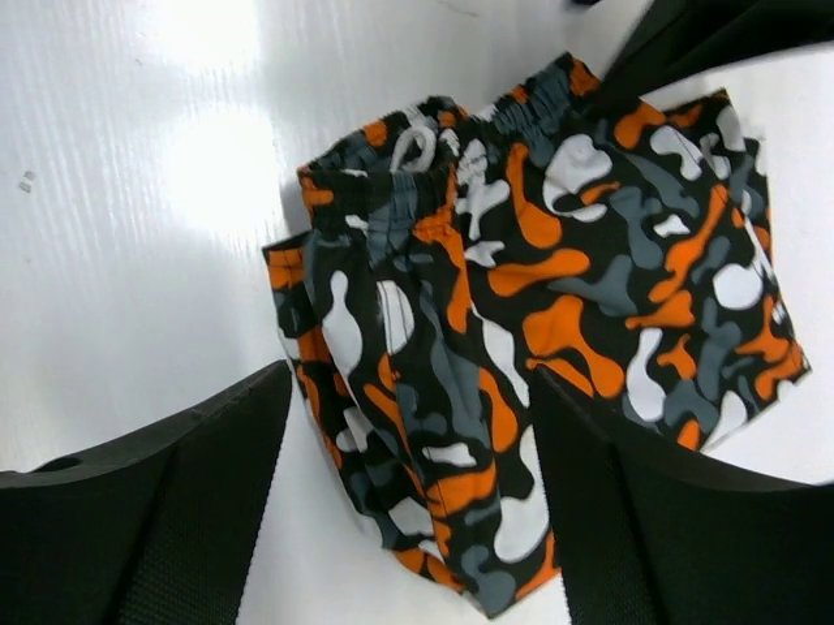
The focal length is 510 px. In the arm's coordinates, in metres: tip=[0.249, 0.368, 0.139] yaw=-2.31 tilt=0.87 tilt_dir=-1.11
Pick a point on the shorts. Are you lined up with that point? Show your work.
Shorts: at (516, 237)
Spot straight below the gripper: (349, 347)
Error right in the picture ≈ 0.081 m
Error up in the picture ≈ 0.047 m
Picture right, in the arm's axes = (cos(yaw), sin(yaw)) = (cos(-2.31), sin(-2.31)) = (-0.674, -0.739)
Picture up, in the arm's axes = (-sin(yaw), cos(yaw)) = (0.739, -0.674)
Move = error right × picture right + error up × picture up = 0.081 × (-0.674, -0.739) + 0.047 × (0.739, -0.674) = (-0.020, -0.092) m
Target = tip + move = (0.249, 0.368) + (-0.020, -0.092) = (0.229, 0.276) m
Distance to move = √((-0.020)² + (-0.092)²) = 0.094 m
Lined up (within 0.02 m)? 0.094 ≥ 0.02, so no
